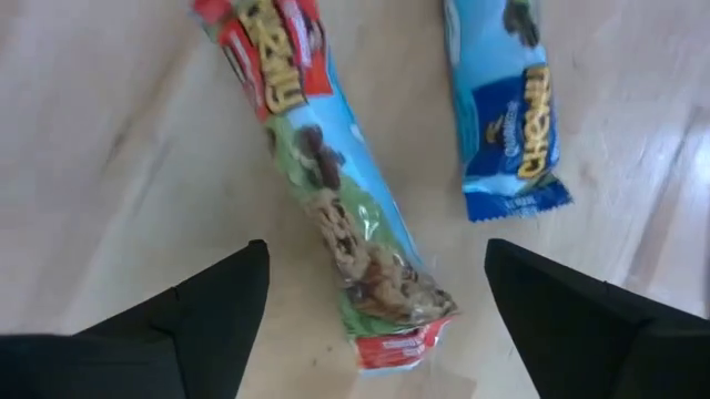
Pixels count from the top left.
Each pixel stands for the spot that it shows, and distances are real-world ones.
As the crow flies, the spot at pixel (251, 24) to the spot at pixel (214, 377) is 0.08 m.
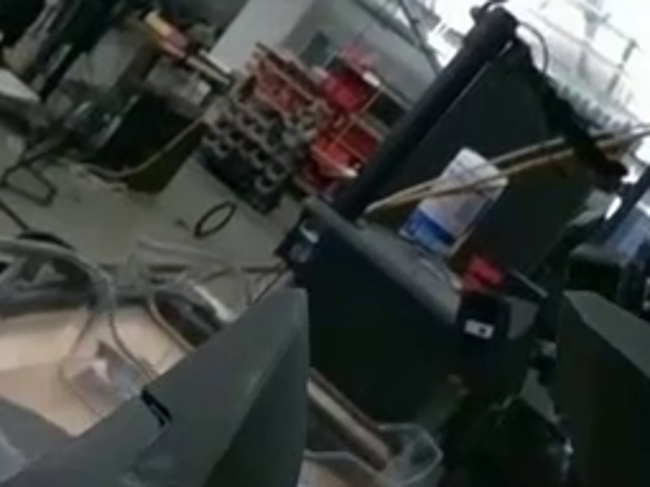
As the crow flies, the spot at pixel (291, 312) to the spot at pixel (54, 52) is 4.26 m.
